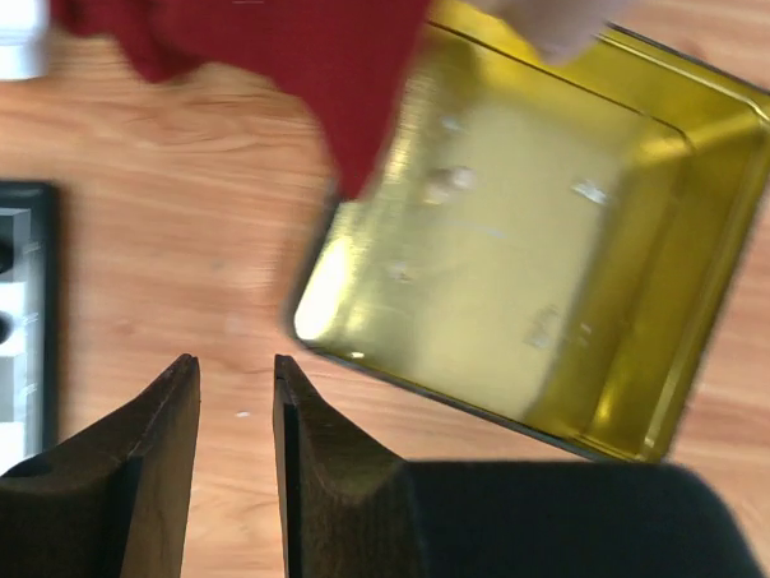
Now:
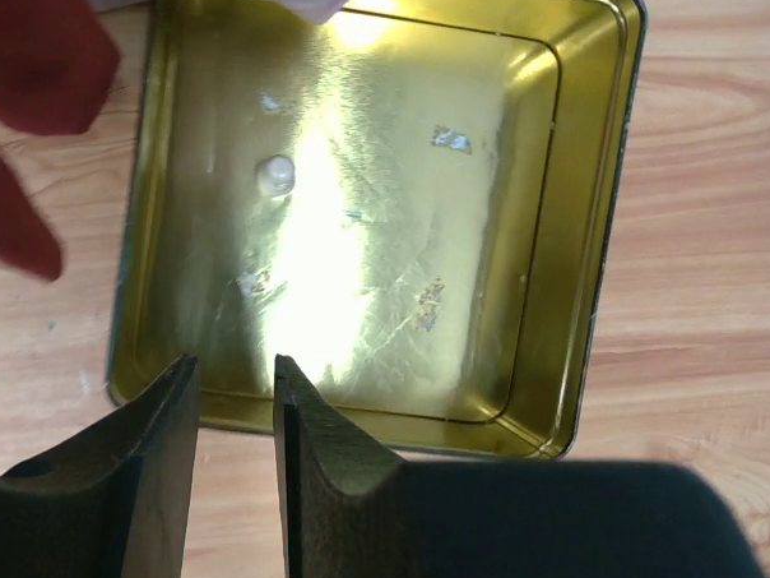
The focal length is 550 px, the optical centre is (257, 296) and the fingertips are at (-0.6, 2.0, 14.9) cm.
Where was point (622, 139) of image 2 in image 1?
[749, 225]
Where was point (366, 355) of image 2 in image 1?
[479, 355]
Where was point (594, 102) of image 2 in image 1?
[721, 188]
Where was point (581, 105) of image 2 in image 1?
[708, 188]
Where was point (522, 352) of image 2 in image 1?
[609, 385]
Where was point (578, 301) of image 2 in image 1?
[683, 347]
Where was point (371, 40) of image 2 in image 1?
[537, 92]
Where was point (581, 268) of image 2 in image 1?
[691, 321]
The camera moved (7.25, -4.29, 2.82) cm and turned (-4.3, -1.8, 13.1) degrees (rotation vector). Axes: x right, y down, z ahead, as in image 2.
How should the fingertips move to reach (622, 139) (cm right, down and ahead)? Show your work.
Same point in image 1: (749, 225)
Lens distortion: small
Corrected for the turn = (749, 225) rotated by (4.3, 1.8, -13.1) degrees = (756, 62)
Shift in x = 756 − 622 = 134 px
Pixels from centre = 756 − 257 = 499 px
Depth = (focal length × move right − pixels from centre × move ahead) / shift = (550 × 7.25 − 499 × 2.82) / 134 = (3987.5 − 1407.18) / 134 = 2580.32 / 134 = 19.3 cm
Right of the camera ≈ 13.0 cm
Down from the camera ≈ -5.6 cm
Offset = (right, down, depth) − fingertips = (13.0, -5.6, 19.3) − (-0.6, 2.0, 14.9) = (13.6, -7.6, 4.4) cm
If I closed now, would that point be between the fingertips? no
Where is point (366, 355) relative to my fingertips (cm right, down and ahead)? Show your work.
Same point in image 1: (479, 355)
Lens distortion: small
Corrected for the turn = (479, 355) rotated by (4.3, 1.8, -13.1) degrees = (502, 260)
Shift in x = 502 − 366 = 136 px
Pixels from centre = 502 − 257 = 245 px
Depth = (focal length × move right − pixels from centre × move ahead) / shift = (550 × 7.25 − 245 × 2.82) / 136 = (3987.5 − 690.9) / 136 = 3296.6 / 136 = 24.2 cm
Right of the camera = (x − centre x) × depth / focal length = (366 − 257) × 24.2 / 550 = 4.8 cm
Down from the camera = (y − centre y) × depth / focal length = (355 − 296) × 24.2 / 550 = 2.6 cm
Offset = (right, down, depth) − fingertips = (4.8, 2.6, 24.2) − (-0.6, 2.0, 14.9) = (5.4, 0.6, 9.3) cm
If I closed now, would that point be between the fingertips? no
